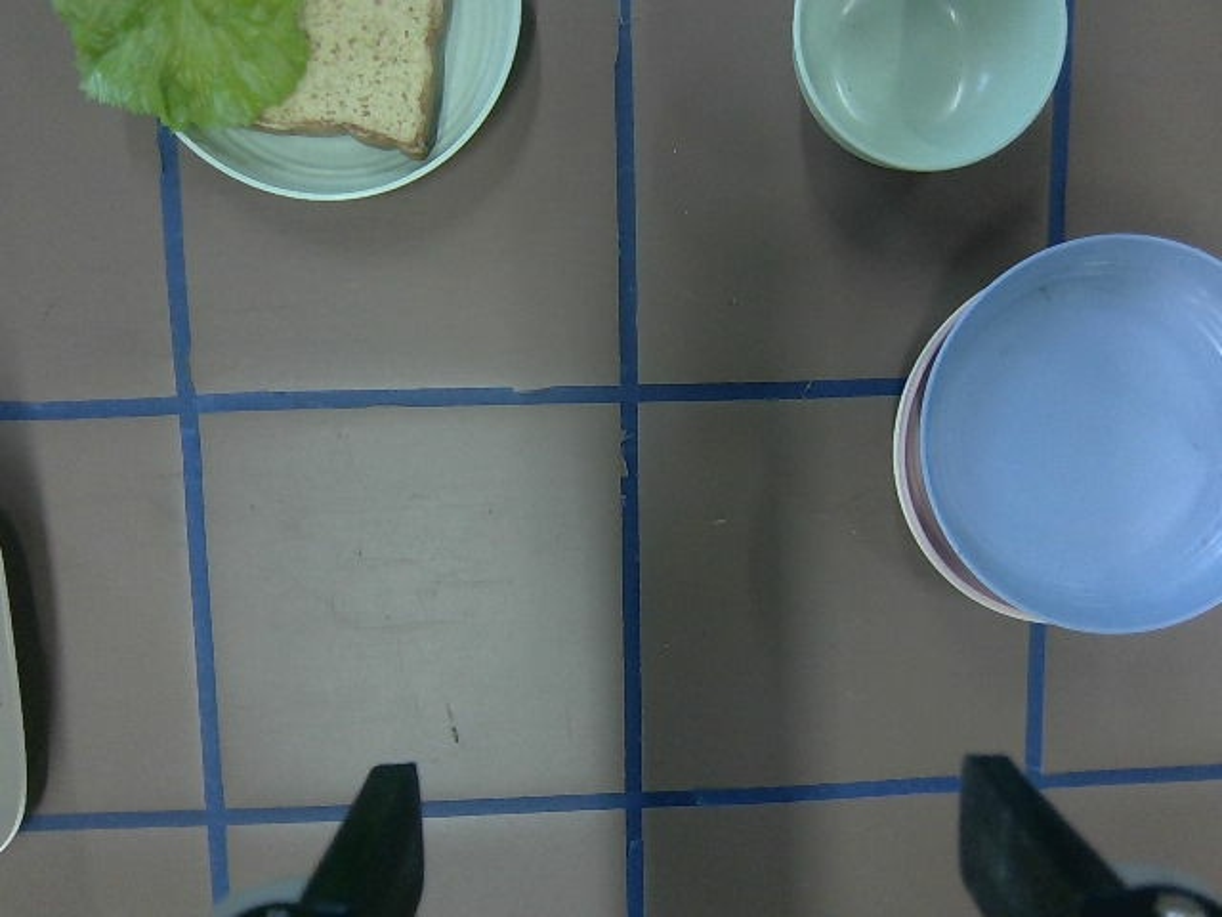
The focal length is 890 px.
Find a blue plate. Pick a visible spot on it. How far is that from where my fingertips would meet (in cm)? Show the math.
Where the fingertips would meet: at (684, 779), depth ≈ 16.0 cm
Blue plate: at (1072, 411), depth ≈ 50.1 cm
Ahead = object depth - fingertip depth = 50.1 - 16.0 = 34.1 cm
Right of the fingertips ≈ 24.6 cm
Down from the fingertips ≈ -8.6 cm
Total distance = √(ahead² + right² + down²) = √(34.1² + 24.6² + (-8.6)²) = 42.9 cm
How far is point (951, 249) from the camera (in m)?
0.497
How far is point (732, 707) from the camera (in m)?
0.520
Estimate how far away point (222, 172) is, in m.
0.471
